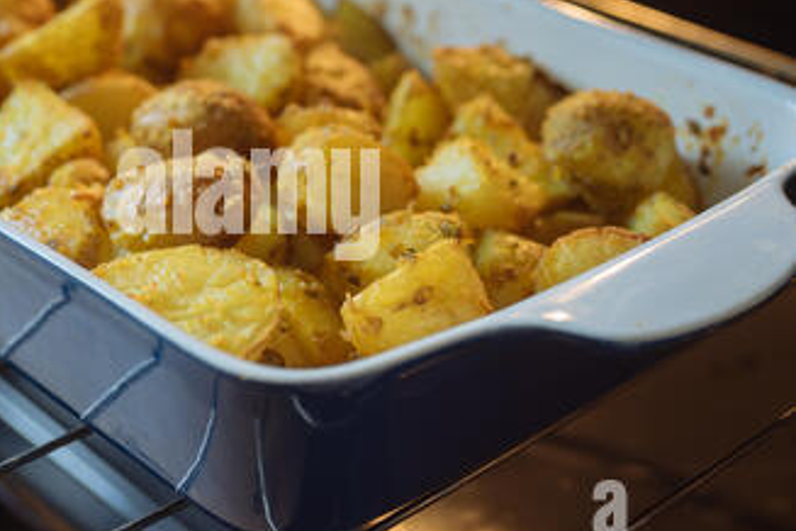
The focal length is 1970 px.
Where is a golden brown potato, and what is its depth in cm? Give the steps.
Pixel: (205, 293)
Edges: (105, 264), (278, 320)
Apparent span = √((278 − 105)² + (320 − 264)²) = 182 px
True span ≈ 5.5 cm
Distance = focal length × true span / apparent span = 1970 × 5.5 / 182 = 59.5 cm
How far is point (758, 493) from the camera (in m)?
0.75
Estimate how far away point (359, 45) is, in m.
0.83
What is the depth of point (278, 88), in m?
0.76
